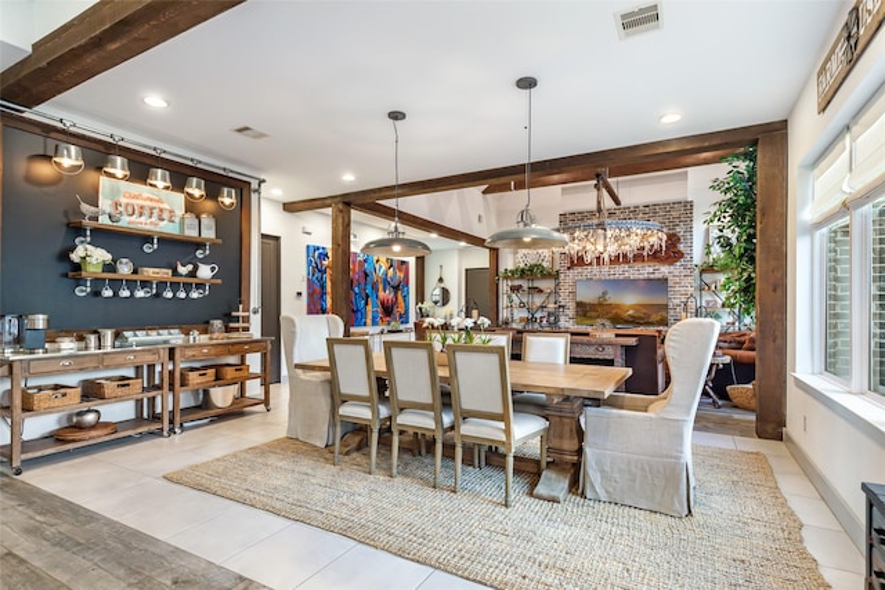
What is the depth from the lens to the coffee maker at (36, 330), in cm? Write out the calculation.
Opposite edges: (34, 313), (34, 351)
Physical span parallel to the image plane ≈ 27.9 cm
Apparent span = 351 − 313 = 38 px
Focal length ≈ 460 px
Depth = focal length × physical span / apparent span = 460 × 27.9 / 38 = 337.7 cm
